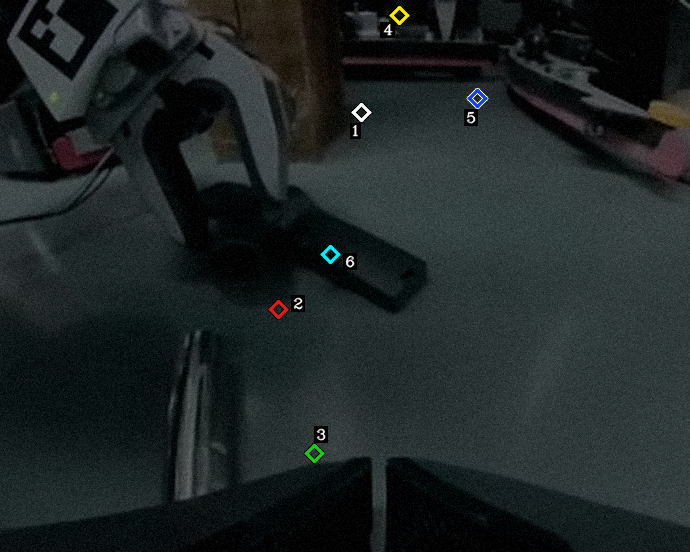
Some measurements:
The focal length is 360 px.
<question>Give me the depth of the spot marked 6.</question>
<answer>27.5 cm</answer>
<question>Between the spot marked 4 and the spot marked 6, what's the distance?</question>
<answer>111.9 cm</answer>
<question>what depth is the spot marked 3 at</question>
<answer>18.0 cm</answer>
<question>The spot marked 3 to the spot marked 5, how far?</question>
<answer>79.5 cm</answer>
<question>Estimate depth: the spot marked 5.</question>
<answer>72.0 cm</answer>
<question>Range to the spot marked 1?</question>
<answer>64.7 cm</answer>
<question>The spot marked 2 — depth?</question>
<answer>26.5 cm</answer>
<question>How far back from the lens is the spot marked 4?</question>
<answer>100.6 cm</answer>
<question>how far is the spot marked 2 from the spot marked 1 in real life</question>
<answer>51.4 cm</answer>
